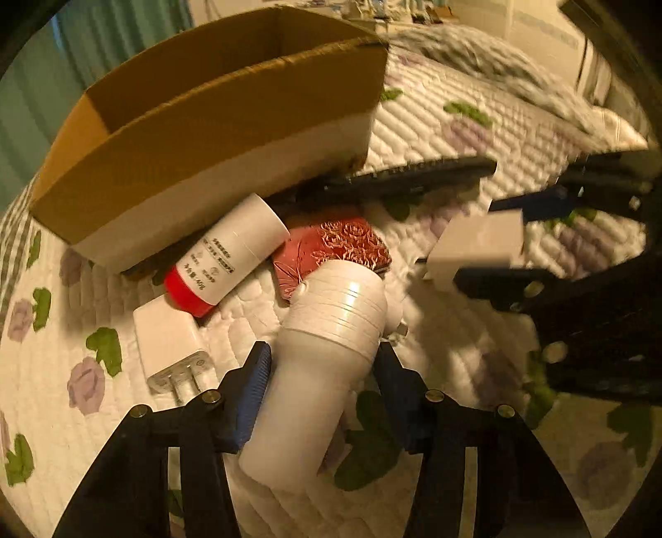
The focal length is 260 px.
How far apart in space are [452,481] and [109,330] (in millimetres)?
207

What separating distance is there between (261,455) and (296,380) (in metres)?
0.034

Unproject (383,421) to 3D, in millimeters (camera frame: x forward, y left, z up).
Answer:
(109, -30, -67)

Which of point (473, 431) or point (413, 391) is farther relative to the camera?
point (413, 391)

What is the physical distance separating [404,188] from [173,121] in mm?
139

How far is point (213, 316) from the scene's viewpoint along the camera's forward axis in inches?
5.58

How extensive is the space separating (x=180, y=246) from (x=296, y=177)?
0.093 m

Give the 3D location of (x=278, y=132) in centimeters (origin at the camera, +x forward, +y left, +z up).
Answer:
(11.3, 2.2, 7.7)

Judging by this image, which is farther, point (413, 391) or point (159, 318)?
point (159, 318)

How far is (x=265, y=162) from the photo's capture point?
4.98 inches

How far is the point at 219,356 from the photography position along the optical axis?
0.415 ft

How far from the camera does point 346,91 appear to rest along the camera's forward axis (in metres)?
0.107

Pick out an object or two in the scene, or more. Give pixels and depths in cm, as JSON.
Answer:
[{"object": "white round plug-in gadget", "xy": [327, 360], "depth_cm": 8.7}]

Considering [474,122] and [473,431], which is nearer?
[473,431]

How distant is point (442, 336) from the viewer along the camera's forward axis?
0.128 m

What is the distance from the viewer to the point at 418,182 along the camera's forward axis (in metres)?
0.151

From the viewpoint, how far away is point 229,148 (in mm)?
106

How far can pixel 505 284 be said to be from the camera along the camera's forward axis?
0.263ft
